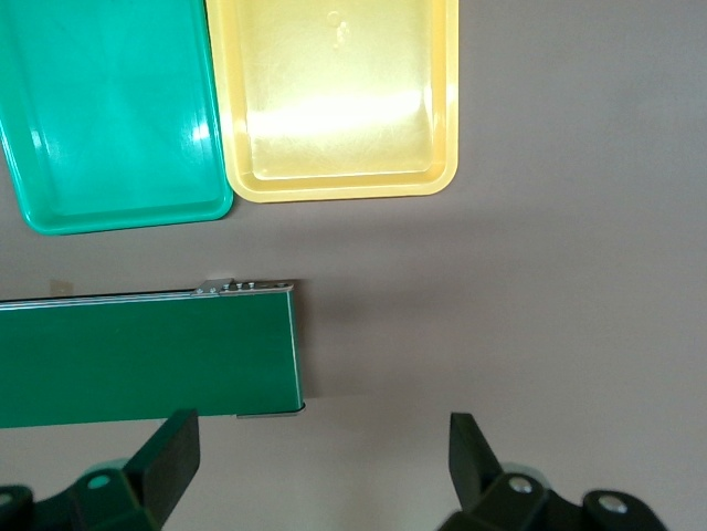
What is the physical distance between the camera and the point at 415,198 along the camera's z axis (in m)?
0.521

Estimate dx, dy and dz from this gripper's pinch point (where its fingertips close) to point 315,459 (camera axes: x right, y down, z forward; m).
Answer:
(-0.048, 0.215, 0.445)

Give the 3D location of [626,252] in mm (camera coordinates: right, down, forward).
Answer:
(343, -19, 539)

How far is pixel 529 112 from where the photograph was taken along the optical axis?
0.498 meters

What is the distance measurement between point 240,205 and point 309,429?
0.322 meters

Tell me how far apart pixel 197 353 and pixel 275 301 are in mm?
113

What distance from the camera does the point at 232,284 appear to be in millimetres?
517

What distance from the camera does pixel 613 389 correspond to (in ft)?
1.916

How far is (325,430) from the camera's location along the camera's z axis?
598mm

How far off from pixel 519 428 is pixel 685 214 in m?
0.351

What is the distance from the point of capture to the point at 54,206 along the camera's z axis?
0.521 meters

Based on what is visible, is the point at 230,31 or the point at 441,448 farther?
the point at 441,448

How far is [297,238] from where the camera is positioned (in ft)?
1.748

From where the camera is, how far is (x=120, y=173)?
20.17 inches

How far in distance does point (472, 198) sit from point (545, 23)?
0.207m

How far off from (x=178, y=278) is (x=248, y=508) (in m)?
0.360

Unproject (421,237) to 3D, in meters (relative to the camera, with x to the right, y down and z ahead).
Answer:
(0.081, -0.037, 0.533)

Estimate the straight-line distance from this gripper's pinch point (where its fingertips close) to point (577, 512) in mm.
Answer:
90

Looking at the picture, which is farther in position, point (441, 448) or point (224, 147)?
point (441, 448)

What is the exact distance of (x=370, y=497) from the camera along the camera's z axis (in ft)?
2.050

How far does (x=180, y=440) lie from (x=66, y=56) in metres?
0.531

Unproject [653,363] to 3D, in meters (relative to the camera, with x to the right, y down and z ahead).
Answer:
(0.403, 0.130, 0.575)

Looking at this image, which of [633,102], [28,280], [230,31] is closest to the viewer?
[230,31]

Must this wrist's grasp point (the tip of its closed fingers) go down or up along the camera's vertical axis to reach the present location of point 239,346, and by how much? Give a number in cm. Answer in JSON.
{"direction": "down", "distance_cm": 3.2}

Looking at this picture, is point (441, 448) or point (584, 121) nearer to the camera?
point (584, 121)

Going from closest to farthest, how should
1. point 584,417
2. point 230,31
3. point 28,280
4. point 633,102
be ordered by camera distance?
point 230,31 < point 633,102 < point 28,280 < point 584,417

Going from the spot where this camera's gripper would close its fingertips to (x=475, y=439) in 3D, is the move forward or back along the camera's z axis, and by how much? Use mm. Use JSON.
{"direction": "back", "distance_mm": 38}
